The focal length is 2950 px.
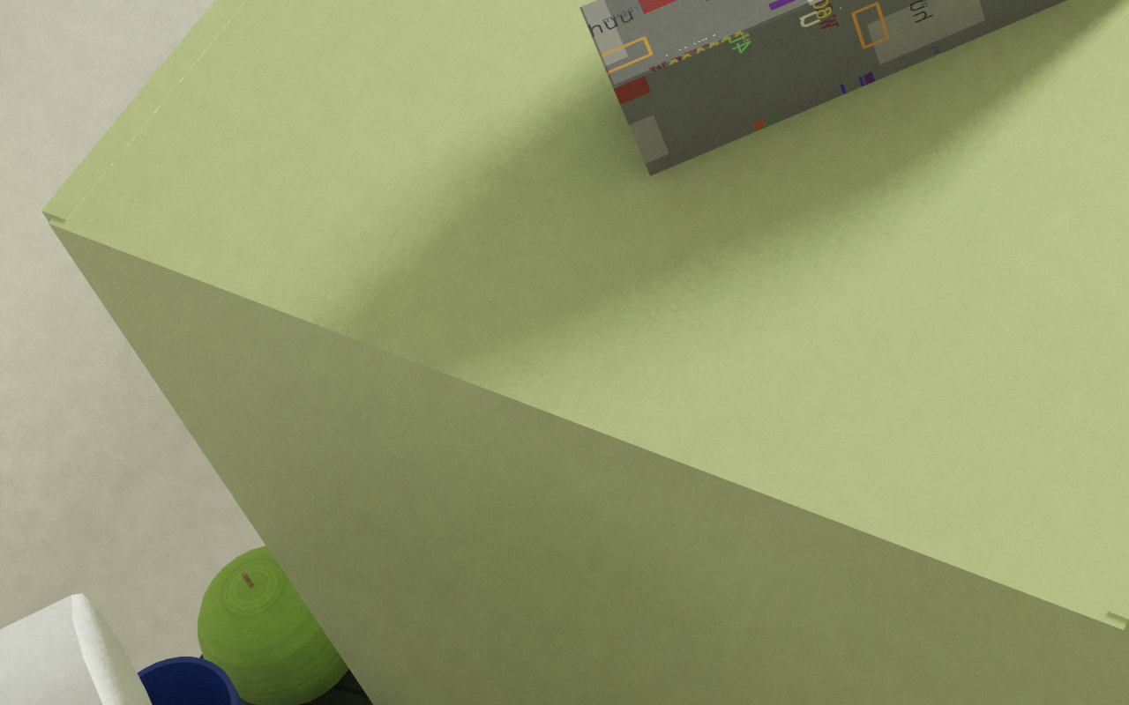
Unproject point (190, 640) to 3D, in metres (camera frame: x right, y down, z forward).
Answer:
(-0.338, 0.261, 2.671)

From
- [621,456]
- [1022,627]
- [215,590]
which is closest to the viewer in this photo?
[1022,627]

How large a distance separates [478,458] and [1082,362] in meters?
0.222

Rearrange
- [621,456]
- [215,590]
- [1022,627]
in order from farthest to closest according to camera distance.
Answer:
[215,590], [621,456], [1022,627]

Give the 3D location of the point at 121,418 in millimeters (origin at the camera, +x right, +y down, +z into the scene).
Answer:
(-430, 64, 2863)

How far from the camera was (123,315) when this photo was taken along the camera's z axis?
1.098 meters

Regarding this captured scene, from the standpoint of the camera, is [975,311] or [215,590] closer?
[975,311]

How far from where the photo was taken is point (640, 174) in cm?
99.3

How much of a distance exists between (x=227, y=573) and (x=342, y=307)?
0.447 m

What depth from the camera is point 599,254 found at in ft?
3.204

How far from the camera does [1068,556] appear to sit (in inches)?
33.53

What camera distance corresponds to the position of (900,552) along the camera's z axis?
875 millimetres

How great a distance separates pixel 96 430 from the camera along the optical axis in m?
2.863

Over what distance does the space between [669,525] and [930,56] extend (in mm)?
180

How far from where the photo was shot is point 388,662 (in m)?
1.258

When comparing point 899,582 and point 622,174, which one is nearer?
point 899,582

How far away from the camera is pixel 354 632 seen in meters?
1.252

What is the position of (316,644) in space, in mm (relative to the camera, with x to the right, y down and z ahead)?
(-118, 139, 1397)

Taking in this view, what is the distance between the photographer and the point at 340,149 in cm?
104.3

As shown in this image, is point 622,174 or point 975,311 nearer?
point 975,311

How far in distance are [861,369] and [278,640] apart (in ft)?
1.785

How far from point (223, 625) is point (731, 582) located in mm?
486

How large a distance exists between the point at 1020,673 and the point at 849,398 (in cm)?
9.9
